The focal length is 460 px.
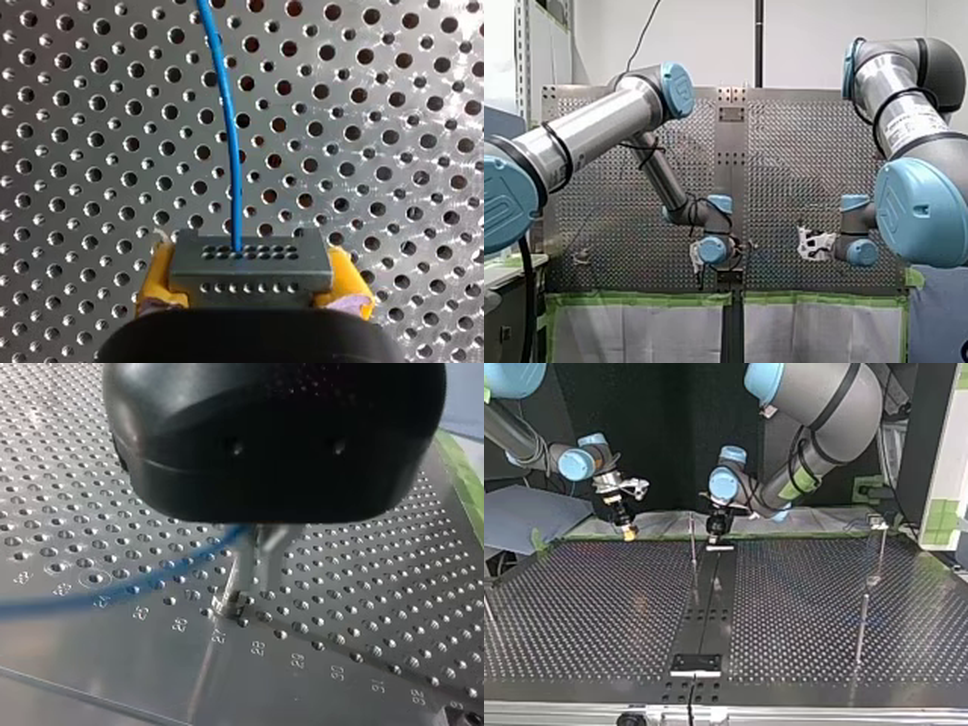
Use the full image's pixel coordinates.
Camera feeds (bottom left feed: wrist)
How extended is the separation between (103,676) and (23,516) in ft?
0.419

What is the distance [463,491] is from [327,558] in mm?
276

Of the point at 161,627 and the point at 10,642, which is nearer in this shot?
the point at 10,642

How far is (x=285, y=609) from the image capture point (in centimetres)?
25.6

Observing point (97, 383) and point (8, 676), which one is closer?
point (8, 676)

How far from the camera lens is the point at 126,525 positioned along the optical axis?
0.284m

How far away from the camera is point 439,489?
495 millimetres

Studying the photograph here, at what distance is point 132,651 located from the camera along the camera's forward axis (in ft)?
0.657

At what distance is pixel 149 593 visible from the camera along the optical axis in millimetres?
236

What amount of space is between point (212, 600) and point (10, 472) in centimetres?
16.9

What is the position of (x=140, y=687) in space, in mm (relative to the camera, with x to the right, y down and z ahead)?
(-42, 59, 185)

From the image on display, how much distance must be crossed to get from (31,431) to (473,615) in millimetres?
350

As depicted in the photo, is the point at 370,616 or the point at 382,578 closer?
the point at 370,616

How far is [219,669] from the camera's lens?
0.205m

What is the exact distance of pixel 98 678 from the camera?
18.4cm

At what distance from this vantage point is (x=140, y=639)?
8.16 inches

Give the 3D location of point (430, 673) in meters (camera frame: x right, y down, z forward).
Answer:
(0.097, 0.067, 0.241)
